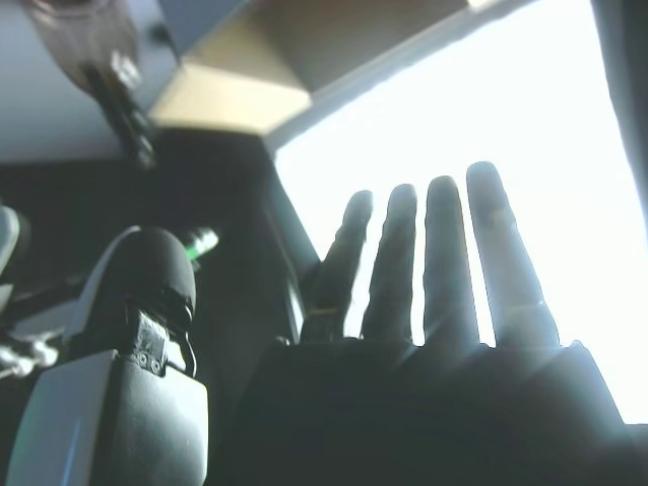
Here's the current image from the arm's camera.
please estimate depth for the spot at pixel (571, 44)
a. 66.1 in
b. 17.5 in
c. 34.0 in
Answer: b. 17.5 in
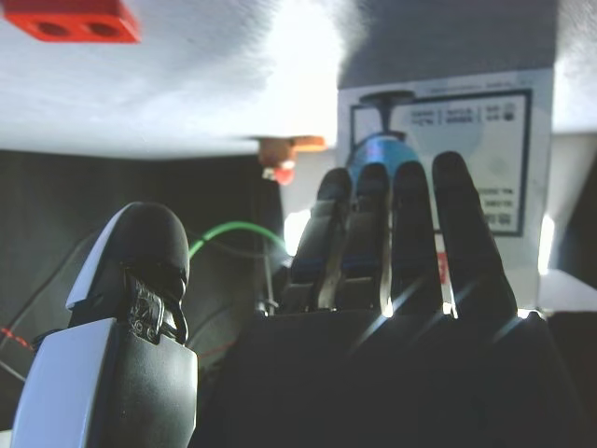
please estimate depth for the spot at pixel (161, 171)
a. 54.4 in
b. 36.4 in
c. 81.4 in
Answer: b. 36.4 in
